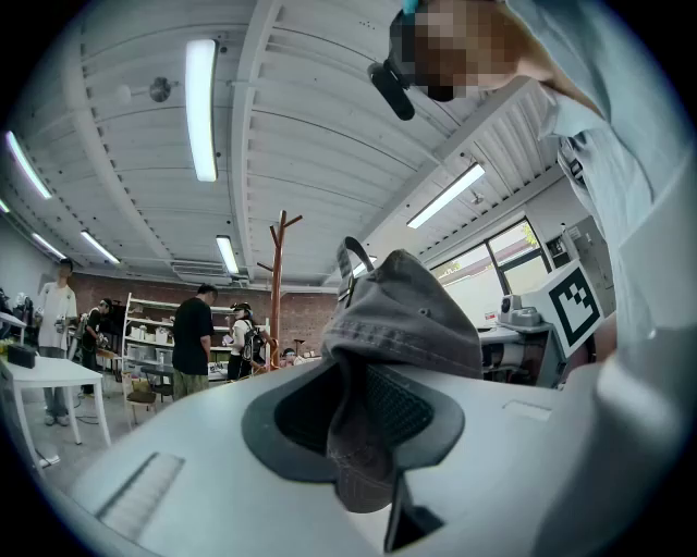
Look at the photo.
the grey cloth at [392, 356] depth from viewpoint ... 9 cm
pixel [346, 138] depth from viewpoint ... 133 cm
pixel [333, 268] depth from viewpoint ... 398 cm
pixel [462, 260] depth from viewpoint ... 326 cm
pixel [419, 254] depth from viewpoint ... 380 cm
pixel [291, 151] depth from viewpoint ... 139 cm
